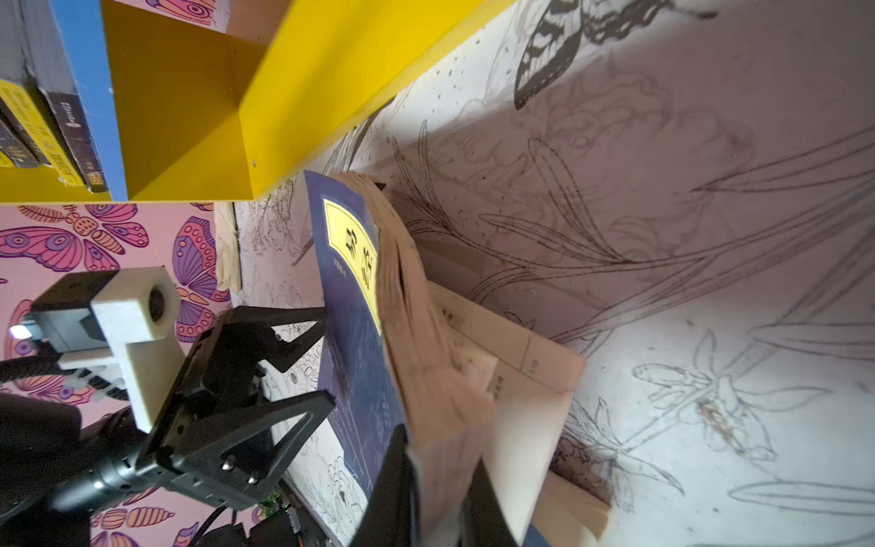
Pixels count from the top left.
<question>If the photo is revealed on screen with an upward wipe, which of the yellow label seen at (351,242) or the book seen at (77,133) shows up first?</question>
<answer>the yellow label</answer>
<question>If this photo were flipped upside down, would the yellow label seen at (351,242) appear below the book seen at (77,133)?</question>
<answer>no</answer>
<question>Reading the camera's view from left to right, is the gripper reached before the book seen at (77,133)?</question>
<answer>no</answer>
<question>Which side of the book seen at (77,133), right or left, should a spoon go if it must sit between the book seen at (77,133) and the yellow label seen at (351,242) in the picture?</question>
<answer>right</answer>
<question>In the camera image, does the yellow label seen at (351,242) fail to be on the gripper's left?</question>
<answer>no</answer>
